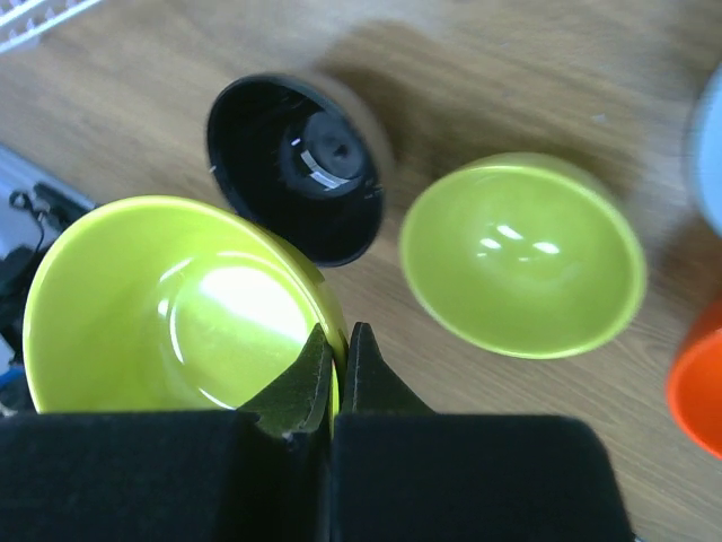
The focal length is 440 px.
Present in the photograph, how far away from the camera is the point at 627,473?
341mm

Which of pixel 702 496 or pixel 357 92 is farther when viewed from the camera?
pixel 702 496

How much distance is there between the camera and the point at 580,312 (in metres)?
0.217

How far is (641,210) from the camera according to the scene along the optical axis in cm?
22.1

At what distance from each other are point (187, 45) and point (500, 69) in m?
0.205

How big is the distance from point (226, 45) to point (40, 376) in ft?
0.725

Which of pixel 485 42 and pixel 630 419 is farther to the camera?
pixel 630 419

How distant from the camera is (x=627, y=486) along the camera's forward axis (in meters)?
0.350

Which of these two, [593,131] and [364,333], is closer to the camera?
[364,333]

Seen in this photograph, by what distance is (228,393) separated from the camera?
0.586 ft

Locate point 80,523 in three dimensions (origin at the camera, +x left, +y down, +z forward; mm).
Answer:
(19, 17, 29)

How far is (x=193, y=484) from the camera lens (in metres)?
0.032

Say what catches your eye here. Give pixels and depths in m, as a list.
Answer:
- lime-green bowl (170, 305): 0.176 m

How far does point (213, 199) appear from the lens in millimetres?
376

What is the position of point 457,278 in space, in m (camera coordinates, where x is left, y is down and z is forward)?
(-0.053, 0.003, 0.251)

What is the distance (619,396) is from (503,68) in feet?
0.754

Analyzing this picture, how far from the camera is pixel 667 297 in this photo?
24.2 centimetres
